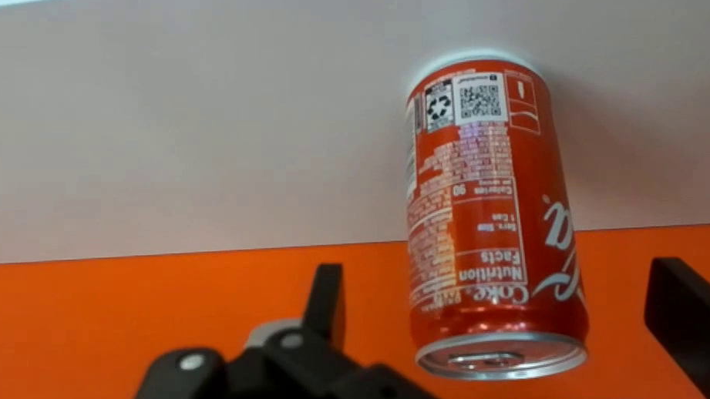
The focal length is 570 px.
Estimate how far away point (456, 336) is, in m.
0.169
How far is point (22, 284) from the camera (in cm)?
40.4
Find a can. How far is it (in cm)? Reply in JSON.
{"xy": [486, 202], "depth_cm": 18.3}
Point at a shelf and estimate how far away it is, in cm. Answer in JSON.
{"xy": [161, 125], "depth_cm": 25.7}
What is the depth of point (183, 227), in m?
0.354
